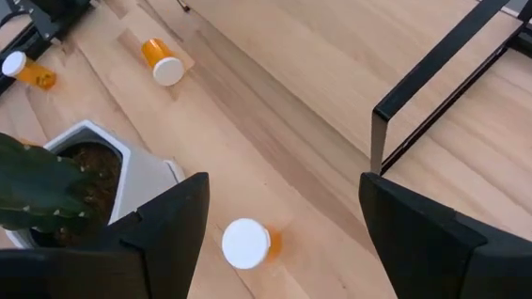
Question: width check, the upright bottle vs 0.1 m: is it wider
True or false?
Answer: False

